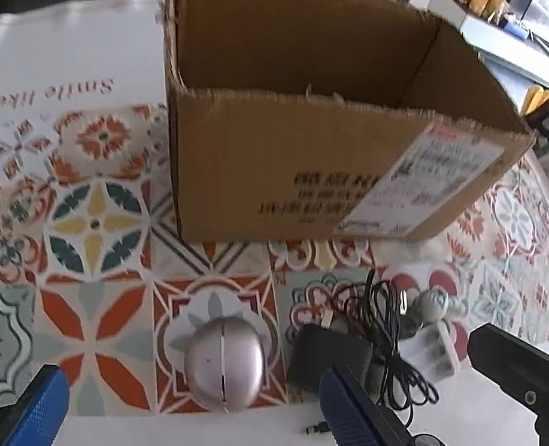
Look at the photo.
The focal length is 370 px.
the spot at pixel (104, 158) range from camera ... 30 cm
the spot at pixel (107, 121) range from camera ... 32 cm
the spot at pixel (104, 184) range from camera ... 29 cm
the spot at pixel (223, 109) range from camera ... 16 cm
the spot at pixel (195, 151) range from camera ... 18 cm
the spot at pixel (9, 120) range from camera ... 31 cm
